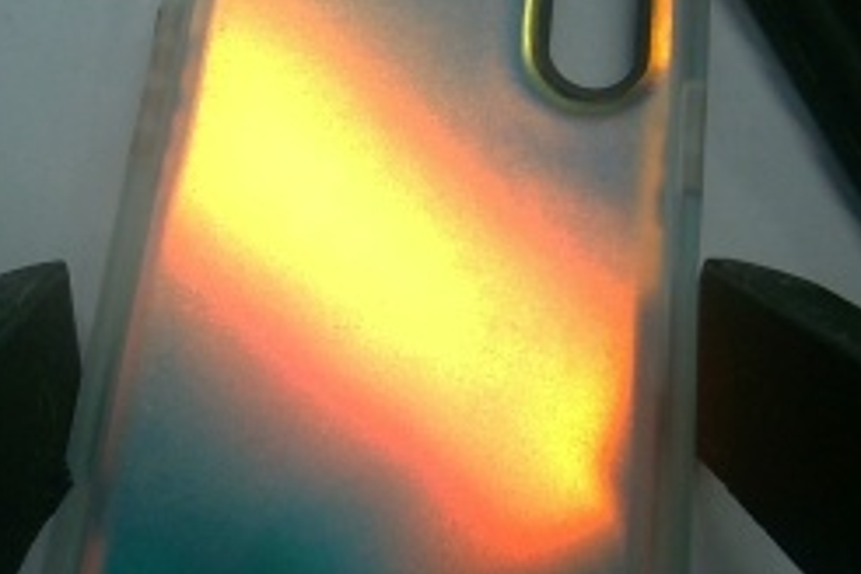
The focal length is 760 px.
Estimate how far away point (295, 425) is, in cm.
8.6
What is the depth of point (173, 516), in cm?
8.4
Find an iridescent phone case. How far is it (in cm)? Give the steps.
Position in the image: (369, 554)
Edges: (103, 311), (688, 332)
Span in the image = √((688 − 103)² + (332 − 311)²) = 585 px
Physical span ≈ 6.8 cm
Distance from the camera = focal length × physical span ÷ span in the image = 760 × 6.8 ÷ 585 = 8.8 cm
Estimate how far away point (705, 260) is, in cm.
8.7
